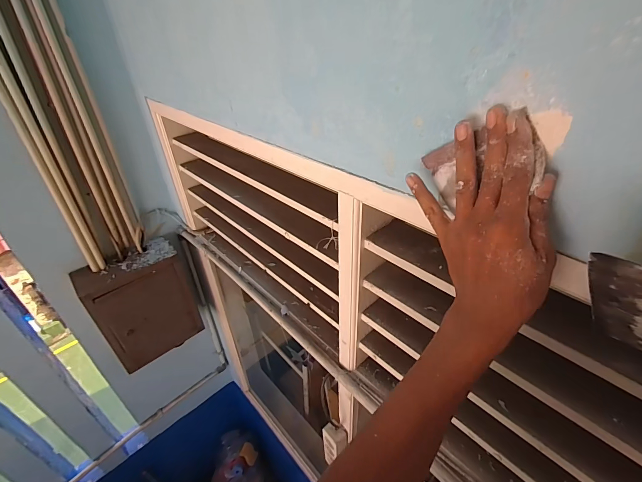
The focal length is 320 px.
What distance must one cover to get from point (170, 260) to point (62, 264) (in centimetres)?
58.9

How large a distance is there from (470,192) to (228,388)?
1926 millimetres

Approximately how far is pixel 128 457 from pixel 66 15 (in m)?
1.81

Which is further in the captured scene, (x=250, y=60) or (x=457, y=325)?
(x=250, y=60)

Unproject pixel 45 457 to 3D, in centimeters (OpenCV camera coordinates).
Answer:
(-108.8, 85.4, 127.6)

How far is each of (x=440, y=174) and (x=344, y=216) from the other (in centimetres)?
18.9

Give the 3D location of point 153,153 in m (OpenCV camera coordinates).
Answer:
(-0.566, -0.296, 1.074)

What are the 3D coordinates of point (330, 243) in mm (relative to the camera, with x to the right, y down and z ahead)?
(18, 4, 579)

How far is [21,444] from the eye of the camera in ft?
3.90

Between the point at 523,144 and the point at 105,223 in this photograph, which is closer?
the point at 523,144

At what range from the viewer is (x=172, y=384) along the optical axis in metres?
1.56

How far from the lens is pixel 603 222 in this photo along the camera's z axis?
0.24 m

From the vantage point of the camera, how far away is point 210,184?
914 mm

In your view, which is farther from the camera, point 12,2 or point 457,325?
point 12,2

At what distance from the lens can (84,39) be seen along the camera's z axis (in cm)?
81.9

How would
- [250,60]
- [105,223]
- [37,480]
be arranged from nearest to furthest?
[250,60] → [105,223] → [37,480]

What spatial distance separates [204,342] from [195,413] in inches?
19.28

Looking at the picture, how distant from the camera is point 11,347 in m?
1.05

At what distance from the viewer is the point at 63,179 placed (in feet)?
2.94

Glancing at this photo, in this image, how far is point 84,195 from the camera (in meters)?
0.95

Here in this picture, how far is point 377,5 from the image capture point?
304mm

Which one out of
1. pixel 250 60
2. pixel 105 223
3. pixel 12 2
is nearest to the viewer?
pixel 250 60

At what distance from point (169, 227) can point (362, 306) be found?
922mm
